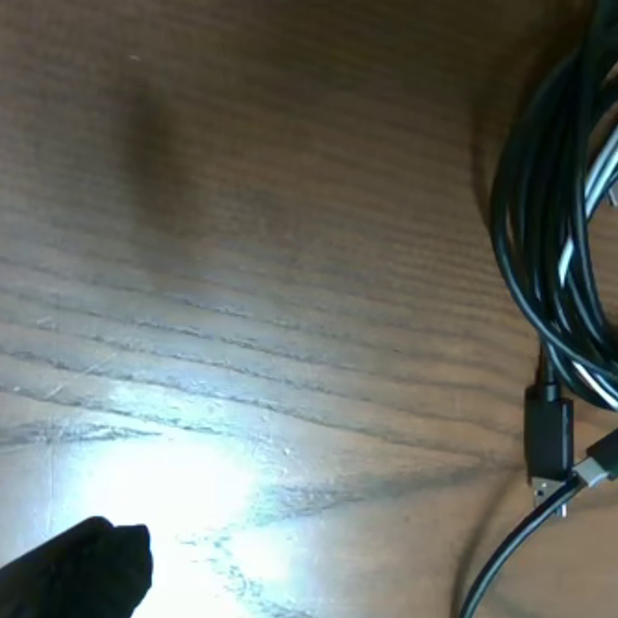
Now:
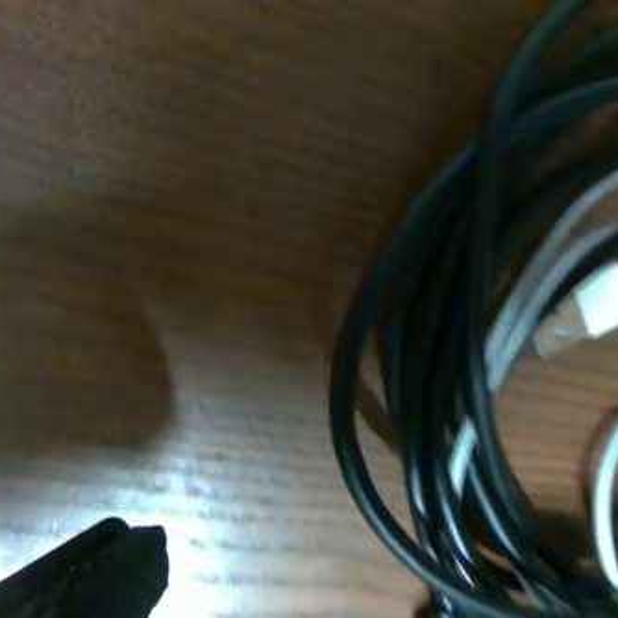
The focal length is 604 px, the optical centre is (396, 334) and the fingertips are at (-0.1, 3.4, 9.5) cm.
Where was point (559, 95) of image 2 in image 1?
out of view
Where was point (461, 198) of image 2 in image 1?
[568, 85]
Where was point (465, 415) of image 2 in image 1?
[568, 235]
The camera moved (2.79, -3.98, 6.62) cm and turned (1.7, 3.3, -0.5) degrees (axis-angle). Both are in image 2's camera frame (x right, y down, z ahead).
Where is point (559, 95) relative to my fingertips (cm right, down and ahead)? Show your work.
In image 1: out of view, so can't triangulate
Depth ~ 11.9 cm
Right of the camera = (x - centre x) * depth / focal length = (559 - 396) * 11.9 / 604 = 3.2 cm
Down from the camera = (y - centre y) * depth / focal length = (95 - 334) * 11.9 / 604 = -4.7 cm
Offset = (right, down, depth) - fingertips = (3.2, -4.7, 11.9) - (-0.1, 3.4, 9.5) = (3.3, -8.1, 2.4) cm
Would the fingertips close on that exact spot? no
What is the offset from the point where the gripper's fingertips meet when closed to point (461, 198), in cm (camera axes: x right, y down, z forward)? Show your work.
In image 1: (568, 85)
Lens distortion: small
With the camera's turn undone = (568, 85) rotated by (-1.7, -3.3, 0.5) degrees = (531, 110)
Disparity in y = 110 - 198 = -88 px
Pixels from centre = 110 - 334 = -224 px
Depth = (focal length * move down - pixels from centre * move ahead) / disparity = (604 * (-3.98) - (-224) * 6.62) / (-88) = (-2403.92 - (-1482.88)) / (-88) = -921.04 / (-88) = 10.5 cm
Right of the camera = (x - centre x) * depth / focal length = (461 - 396) * 10.5 / 604 = 1.1 cm
Down from the camera = (y - centre y) * depth / focal length = (198 - 334) * 10.5 / 604 = -2.4 cm
Offset = (right, down, depth) - fingertips = (1.1, -2.4, 10.5) - (-0.1, 3.4, 9.5) = (1.2, -5.8, 1.0) cm
Would the fingertips close on that exact spot? no
